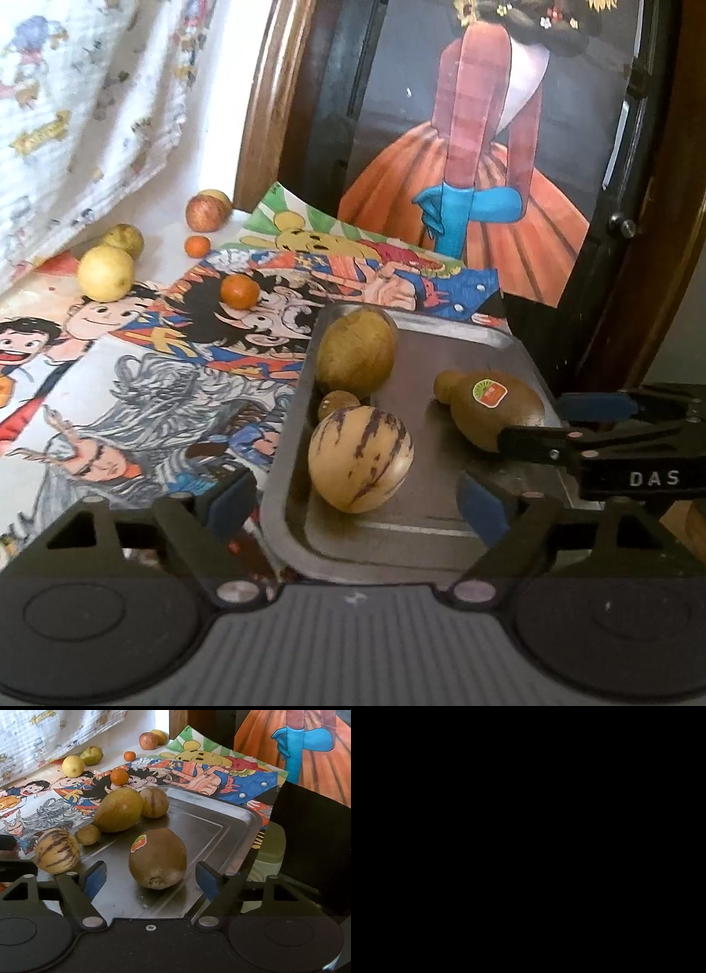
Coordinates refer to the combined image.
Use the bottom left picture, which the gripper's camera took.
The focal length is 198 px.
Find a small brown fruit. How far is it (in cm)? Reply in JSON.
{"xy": [88, 835], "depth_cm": 23.8}
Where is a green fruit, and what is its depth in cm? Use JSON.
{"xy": [92, 755], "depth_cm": 49.4}
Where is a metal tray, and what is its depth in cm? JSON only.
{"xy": [228, 825], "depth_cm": 26.8}
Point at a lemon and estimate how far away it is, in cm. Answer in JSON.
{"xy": [72, 765], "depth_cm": 42.0}
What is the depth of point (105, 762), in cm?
53.6
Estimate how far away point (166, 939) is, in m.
0.05
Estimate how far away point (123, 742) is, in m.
0.63
